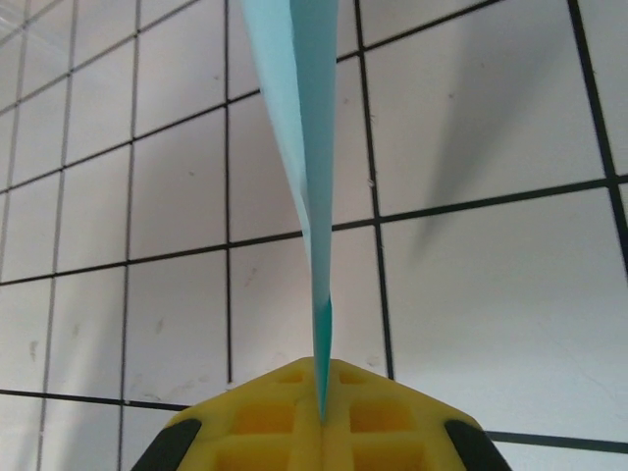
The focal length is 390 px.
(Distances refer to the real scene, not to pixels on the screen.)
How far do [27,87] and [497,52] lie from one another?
473 millimetres

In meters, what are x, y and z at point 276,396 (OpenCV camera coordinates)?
(-0.007, 0.030, 0.072)

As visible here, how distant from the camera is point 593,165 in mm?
159

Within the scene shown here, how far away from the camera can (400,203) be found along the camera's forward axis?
0.197 metres

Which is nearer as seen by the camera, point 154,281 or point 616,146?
point 616,146

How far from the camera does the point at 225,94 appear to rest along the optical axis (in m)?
0.270

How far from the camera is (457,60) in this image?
0.633ft

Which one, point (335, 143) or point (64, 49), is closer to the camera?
point (335, 143)

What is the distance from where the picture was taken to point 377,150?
0.679ft

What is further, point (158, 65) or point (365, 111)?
point (158, 65)

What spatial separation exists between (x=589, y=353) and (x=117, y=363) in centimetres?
28.9

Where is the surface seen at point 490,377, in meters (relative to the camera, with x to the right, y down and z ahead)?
(0.077, 0.060, 0.166)

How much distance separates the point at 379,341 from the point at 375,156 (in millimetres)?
96

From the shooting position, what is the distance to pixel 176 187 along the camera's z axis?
11.02 inches

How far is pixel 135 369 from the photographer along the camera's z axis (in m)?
0.274

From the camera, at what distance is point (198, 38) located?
0.962ft

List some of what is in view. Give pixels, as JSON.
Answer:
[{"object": "sheet", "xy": [294, 118]}]

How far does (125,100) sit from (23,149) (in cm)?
16.8
